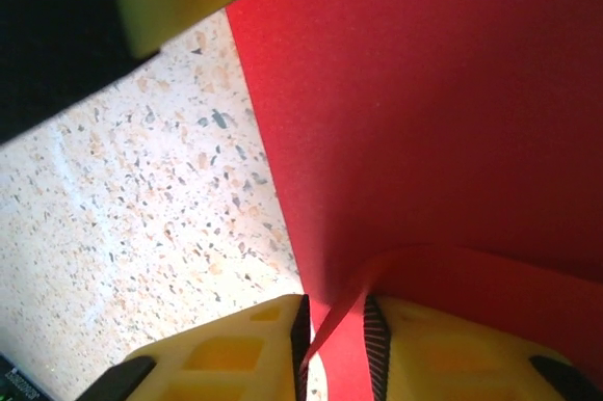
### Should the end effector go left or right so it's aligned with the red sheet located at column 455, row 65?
right

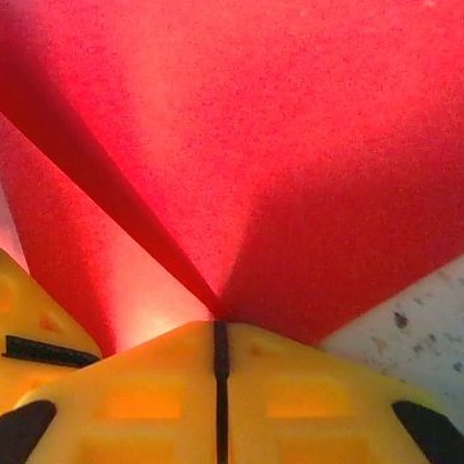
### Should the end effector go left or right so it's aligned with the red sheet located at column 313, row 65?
right

